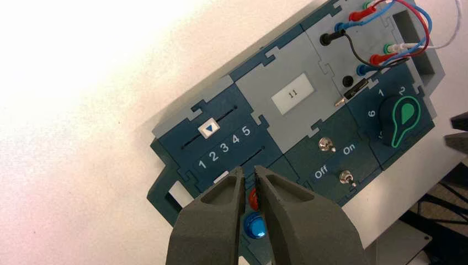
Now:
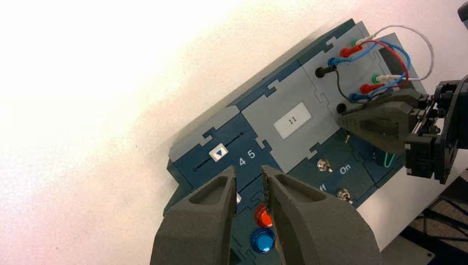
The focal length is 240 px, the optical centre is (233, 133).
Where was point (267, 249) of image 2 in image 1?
[262, 234]
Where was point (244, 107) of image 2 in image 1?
[239, 78]
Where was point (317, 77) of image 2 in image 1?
[321, 44]
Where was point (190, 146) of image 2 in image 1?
[177, 121]
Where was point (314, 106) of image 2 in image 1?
[317, 78]
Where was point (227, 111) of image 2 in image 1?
[219, 82]
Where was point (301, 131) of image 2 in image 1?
[302, 106]
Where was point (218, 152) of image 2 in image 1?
[208, 128]
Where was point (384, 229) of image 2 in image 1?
[385, 213]
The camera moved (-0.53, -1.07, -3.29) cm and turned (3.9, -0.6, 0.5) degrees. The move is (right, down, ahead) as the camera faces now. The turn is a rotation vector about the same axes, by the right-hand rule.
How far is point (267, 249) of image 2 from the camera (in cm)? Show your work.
Same point in image 1: (262, 234)
Lens distortion: small
Corrected for the turn = (262, 234) rotated by (-3.9, 0.6, -0.5) degrees = (267, 254)
Shift in y = 254 − 249 = 5 px, too small to triangulate
Depth by eye ≈ 30.2 cm
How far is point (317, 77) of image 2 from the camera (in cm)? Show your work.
Same point in image 1: (321, 44)
Lens distortion: small
Corrected for the turn = (321, 44) rotated by (-3.9, 0.6, -0.5) degrees = (321, 61)
Shift in y = 61 − 77 = -16 px
Pixels from centre = 61 − 133 = -72 px
Depth = (focal length × move down − pixels from centre × move ahead) ÷ shift = (240 × (-1.07) − (-72) × (-3.29)) ÷ (-16) = (-256.8 − 236.88) ÷ (-16) = -493.68 ÷ (-16) = 30.9 cm
